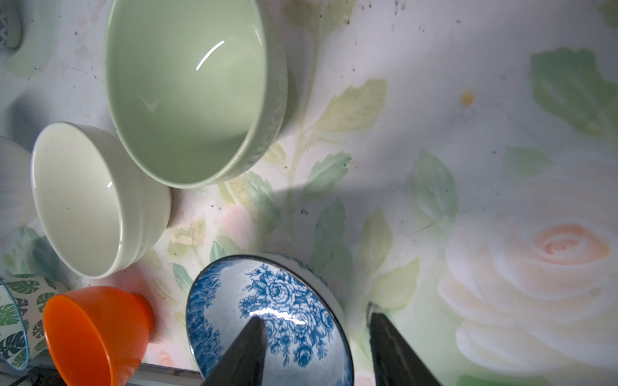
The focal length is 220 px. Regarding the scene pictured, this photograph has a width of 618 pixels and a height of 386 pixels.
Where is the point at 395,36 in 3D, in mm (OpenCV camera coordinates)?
(52, -94, 133)

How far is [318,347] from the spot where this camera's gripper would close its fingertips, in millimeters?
87

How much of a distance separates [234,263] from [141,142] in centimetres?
9.4

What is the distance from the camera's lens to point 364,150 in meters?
0.150

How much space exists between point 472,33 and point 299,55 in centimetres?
10.4

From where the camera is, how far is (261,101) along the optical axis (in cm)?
10.2

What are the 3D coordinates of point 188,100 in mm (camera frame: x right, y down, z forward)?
(-93, -70, 165)

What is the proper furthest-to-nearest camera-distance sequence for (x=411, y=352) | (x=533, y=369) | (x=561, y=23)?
(x=533, y=369) > (x=561, y=23) > (x=411, y=352)

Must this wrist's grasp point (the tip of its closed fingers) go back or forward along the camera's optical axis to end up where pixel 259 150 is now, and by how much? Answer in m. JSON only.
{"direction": "forward", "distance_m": 0.025}

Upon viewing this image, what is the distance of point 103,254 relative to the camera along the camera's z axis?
197mm

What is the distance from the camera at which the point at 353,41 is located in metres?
0.142

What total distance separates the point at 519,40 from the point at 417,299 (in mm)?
153

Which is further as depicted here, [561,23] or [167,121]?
[167,121]

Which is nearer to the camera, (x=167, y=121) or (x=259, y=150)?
(x=259, y=150)

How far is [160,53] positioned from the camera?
0.146m

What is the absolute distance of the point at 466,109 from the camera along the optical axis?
0.127 m

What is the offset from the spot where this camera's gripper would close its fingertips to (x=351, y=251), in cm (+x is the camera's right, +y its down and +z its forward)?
(3.1, -1.4, 6.8)

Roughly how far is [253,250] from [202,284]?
2.07 inches

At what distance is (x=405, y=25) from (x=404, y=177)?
8.6 centimetres

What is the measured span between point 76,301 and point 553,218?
1.225 ft

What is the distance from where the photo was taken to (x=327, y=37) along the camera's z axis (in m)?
0.147

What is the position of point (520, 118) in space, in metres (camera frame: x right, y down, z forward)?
(0.116, -0.042, 0.119)

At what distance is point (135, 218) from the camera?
0.160 m

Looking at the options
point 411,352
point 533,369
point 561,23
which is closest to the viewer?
point 411,352

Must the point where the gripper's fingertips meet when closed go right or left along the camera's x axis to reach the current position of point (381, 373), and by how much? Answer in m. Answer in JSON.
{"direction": "right", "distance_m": 0.026}

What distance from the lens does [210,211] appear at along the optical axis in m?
0.205
